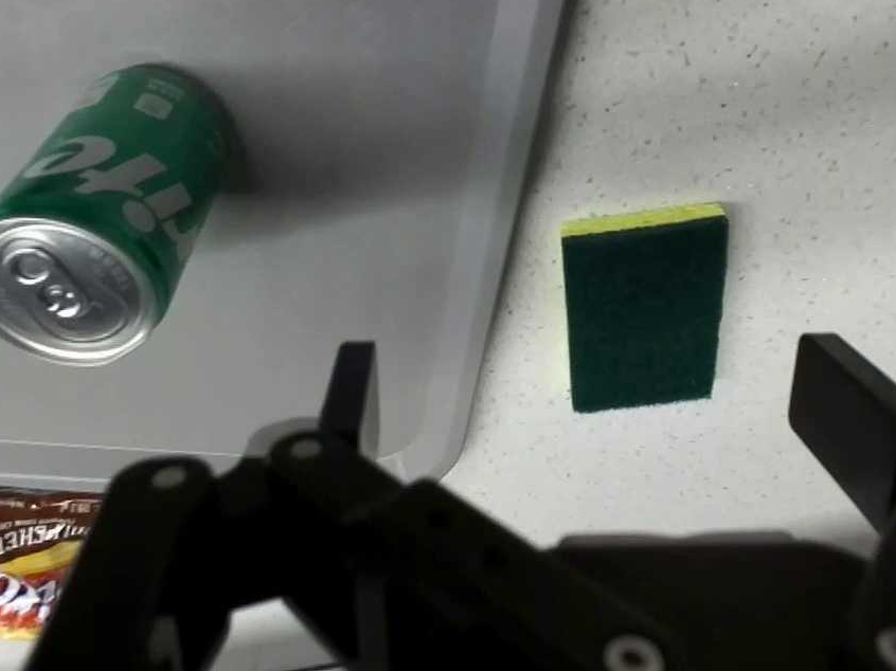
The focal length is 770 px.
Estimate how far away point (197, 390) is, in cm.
39.6
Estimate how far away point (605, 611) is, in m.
0.073
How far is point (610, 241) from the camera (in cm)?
32.8
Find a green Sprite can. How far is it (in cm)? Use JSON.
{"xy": [107, 200], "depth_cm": 21.7}
